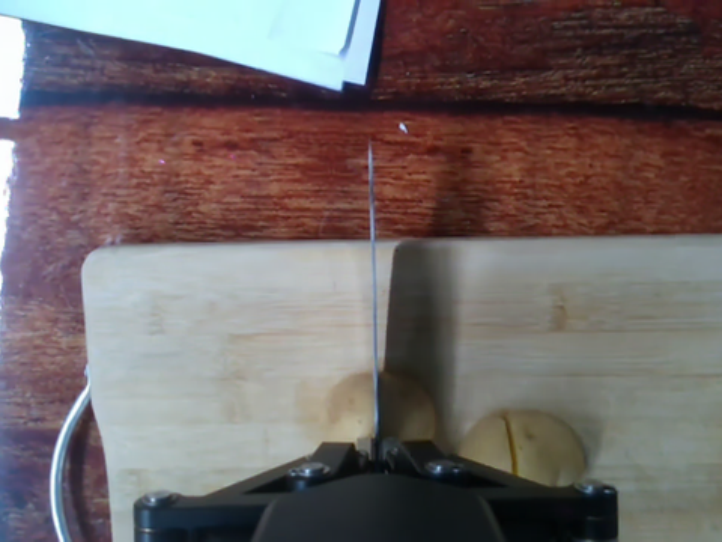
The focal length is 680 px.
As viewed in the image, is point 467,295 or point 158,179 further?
point 158,179

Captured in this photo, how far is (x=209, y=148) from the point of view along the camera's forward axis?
30.3 centimetres

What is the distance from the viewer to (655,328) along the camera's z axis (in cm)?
28.2

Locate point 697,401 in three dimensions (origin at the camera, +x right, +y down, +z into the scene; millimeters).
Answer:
(143, 55, 285)

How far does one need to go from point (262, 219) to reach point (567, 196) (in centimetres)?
13.6

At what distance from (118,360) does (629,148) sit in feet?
0.790

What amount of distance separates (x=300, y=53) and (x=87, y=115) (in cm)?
9.8

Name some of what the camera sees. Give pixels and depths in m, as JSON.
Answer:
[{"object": "cutting board", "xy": [688, 347], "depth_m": 0.282}, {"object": "potatoes", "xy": [408, 408], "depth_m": 0.276}, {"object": "knife", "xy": [373, 286], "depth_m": 0.289}]

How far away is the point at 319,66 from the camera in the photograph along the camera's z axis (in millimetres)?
292

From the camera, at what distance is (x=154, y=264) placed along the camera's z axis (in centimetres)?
29.5

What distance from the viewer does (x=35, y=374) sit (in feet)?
1.062

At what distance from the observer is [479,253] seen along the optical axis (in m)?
0.285

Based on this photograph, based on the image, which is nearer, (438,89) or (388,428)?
(388,428)

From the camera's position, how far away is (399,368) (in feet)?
0.962

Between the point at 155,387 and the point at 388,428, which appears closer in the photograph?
the point at 388,428

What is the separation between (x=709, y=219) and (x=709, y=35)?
7.8 cm

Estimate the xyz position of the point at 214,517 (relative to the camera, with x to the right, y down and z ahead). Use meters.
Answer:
(-0.025, 0.041, 0.117)

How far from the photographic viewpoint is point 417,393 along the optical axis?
0.284 meters
